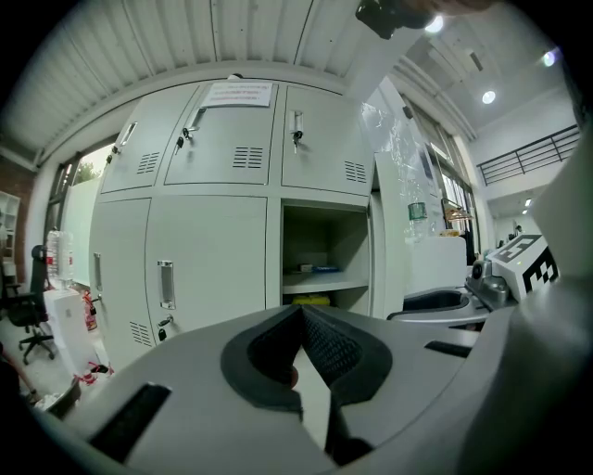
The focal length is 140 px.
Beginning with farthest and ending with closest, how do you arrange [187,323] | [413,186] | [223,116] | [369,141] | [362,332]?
[413,186] → [369,141] → [223,116] → [187,323] → [362,332]

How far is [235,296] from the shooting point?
0.261 metres

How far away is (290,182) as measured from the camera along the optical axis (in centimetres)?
30.9

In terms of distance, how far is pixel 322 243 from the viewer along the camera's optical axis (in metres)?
0.722

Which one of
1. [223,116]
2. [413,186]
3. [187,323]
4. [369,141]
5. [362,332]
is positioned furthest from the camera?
[413,186]

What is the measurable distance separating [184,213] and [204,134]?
216 mm

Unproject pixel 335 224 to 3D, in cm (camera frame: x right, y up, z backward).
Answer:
(17.8, 5.6, -63.3)

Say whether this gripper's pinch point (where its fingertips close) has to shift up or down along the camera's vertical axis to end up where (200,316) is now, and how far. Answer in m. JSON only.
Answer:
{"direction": "down", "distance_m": 0.116}

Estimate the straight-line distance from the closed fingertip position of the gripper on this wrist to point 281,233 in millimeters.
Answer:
206

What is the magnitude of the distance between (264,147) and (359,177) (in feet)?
0.871

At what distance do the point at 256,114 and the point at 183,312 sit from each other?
0.523 meters

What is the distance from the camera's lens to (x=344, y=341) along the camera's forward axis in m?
0.062

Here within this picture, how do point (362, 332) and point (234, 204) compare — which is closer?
point (362, 332)

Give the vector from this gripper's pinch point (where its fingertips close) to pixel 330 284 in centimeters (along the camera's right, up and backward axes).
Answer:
(8.2, -7.7, -25.9)

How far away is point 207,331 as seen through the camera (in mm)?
61

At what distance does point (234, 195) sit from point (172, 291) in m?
0.251

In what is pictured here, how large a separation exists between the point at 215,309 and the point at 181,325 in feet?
0.325

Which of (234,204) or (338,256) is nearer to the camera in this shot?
(234,204)

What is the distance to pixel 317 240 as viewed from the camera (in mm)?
715

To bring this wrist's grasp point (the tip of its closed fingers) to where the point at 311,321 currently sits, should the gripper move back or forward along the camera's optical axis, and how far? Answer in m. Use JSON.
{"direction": "back", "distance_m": 0.020}

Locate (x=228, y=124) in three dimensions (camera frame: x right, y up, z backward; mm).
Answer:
(-181, 295, -287)

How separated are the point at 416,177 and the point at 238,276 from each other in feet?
2.550

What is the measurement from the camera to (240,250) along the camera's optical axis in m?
0.272

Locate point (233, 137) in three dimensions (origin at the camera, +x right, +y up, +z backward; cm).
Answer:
(-16.0, 24.8, -28.7)

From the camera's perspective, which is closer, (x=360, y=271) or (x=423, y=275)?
(x=423, y=275)

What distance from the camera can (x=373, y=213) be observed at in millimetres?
353

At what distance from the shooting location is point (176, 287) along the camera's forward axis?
23.3cm
